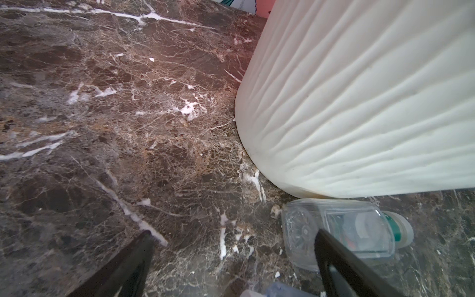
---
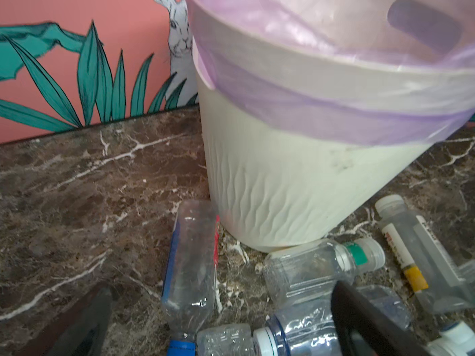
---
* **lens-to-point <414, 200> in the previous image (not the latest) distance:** 30.2 cm.
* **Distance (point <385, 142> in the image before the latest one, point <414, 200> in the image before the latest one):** 33.5 cm.
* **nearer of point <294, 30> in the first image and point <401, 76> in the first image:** Point <401, 76> in the first image.
